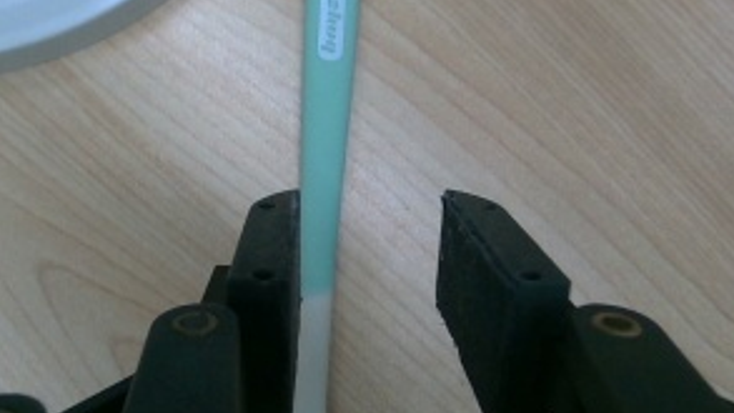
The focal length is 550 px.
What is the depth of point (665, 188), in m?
0.163
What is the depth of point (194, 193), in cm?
15.3
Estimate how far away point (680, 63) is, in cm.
16.6
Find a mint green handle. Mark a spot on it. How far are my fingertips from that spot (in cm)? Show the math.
Where the fingertips would meet: pixel (367, 241), depth ≈ 11.2 cm
Mint green handle: pixel (331, 18), depth ≈ 15.2 cm
Forward = object depth - fingertip depth = 15.2 - 11.2 = 4.0 cm
Right of the fingertips ≈ -0.7 cm
Down from the fingertips ≈ -6.0 cm
Straight-line distance = √(forward² + right² + down²) = √(4.0² + (-0.7)² + (-6.0)²) = 7.2 cm
